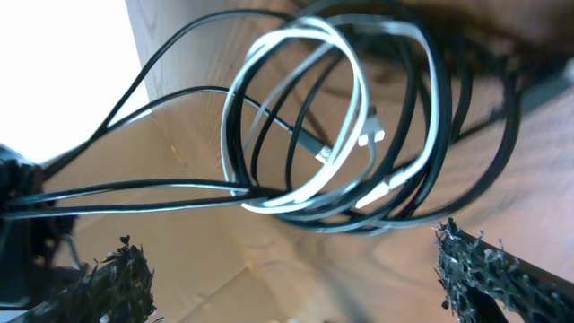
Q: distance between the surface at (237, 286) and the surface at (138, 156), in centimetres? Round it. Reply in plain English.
The surface at (237, 286) and the surface at (138, 156) are 51 cm apart.

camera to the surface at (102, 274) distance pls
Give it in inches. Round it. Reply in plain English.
Looking through the camera, the surface at (102, 274) is about 3 in away.

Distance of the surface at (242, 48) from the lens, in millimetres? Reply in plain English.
Looking through the camera, the surface at (242, 48) is about 287 mm away.

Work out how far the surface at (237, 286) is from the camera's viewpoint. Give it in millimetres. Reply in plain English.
The surface at (237, 286) sits 897 mm from the camera.

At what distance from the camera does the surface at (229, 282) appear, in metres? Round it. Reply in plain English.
Along the camera's viewing axis, the surface at (229, 282) is 0.89 m out.

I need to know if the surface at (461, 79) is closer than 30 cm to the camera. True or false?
True.

